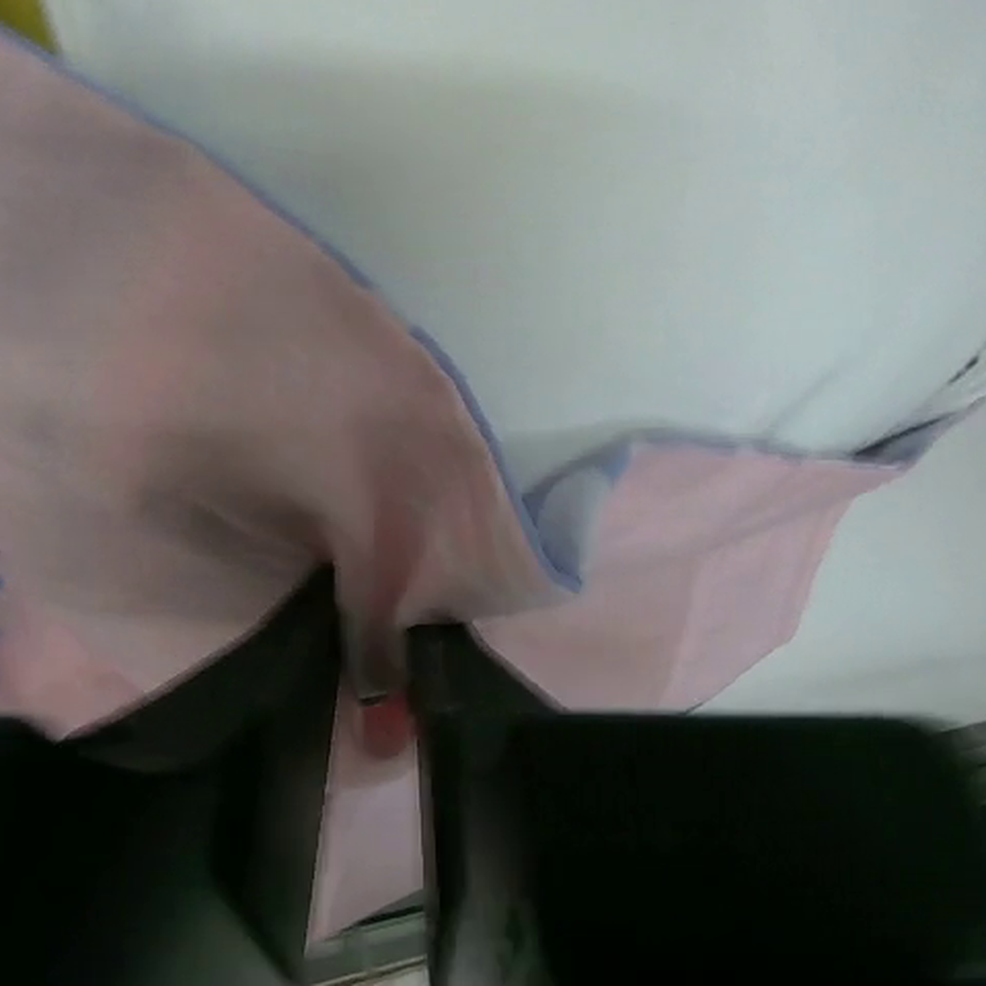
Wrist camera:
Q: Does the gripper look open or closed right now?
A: The gripper looks nearly closed, with its jaws pinching the cloth.
Q: Sighting down the gripper, is the spot at column 120, row 411 within 2 cm of that line? (yes/no)
A: no
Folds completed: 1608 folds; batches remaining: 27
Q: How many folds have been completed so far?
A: 1608 folds have been completed so far.
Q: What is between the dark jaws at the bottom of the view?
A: Part of the pink cloth with the blue edge is between the jaws.
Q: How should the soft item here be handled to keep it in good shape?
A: Pinch it gently and avoid yanking.
